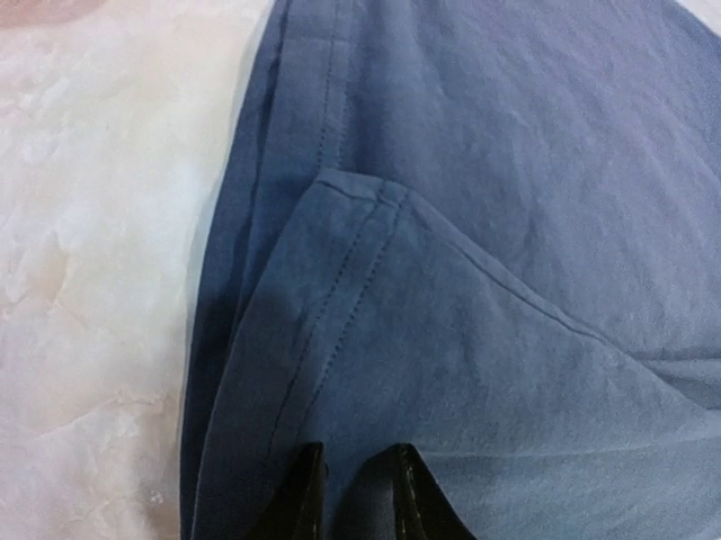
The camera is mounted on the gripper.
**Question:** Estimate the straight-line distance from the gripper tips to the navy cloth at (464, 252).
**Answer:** 2.6 inches.

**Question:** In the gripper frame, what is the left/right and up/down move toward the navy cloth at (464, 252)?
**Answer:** Right by 1.2 inches, up by 1.7 inches.

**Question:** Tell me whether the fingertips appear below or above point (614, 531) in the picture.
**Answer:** Above.

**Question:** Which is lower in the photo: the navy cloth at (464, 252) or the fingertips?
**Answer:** The fingertips.

